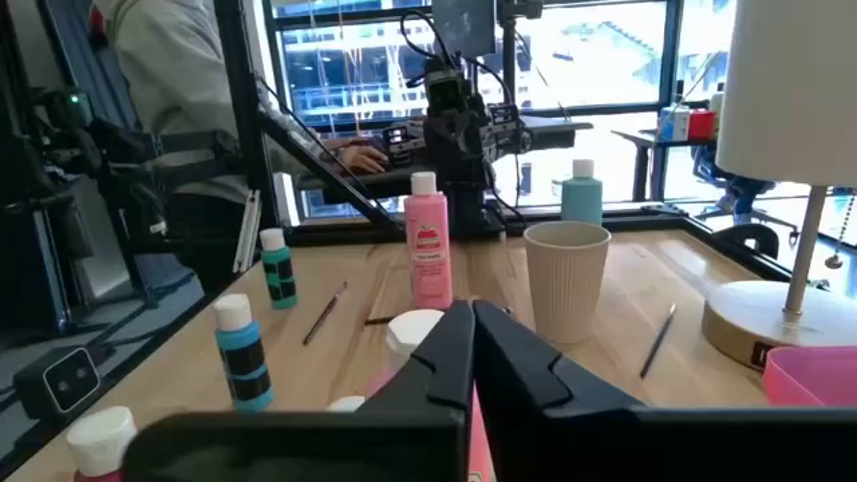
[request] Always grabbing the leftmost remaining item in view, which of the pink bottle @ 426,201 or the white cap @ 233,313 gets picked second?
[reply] the pink bottle
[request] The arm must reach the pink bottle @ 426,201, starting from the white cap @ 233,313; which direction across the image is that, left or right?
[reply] right
